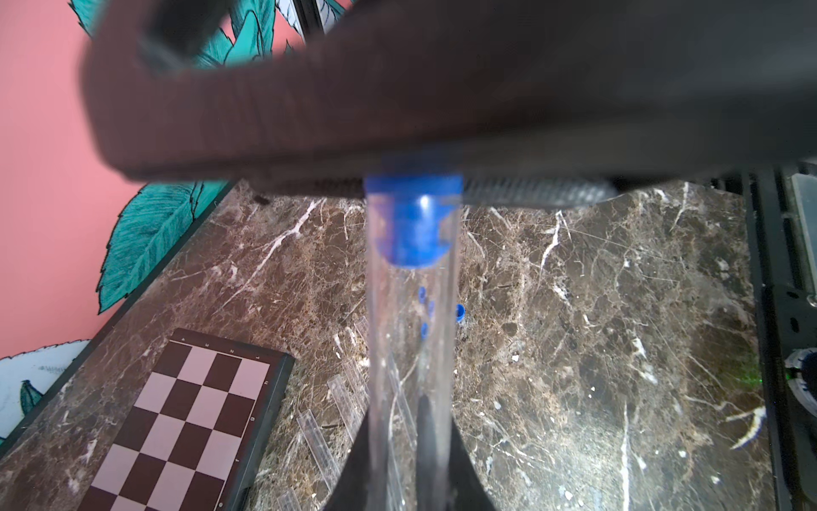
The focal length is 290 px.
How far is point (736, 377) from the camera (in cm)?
29.5
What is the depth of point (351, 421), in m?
0.30
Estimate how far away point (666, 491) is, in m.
0.26
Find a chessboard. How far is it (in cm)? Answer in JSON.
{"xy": [183, 458], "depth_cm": 27.2}
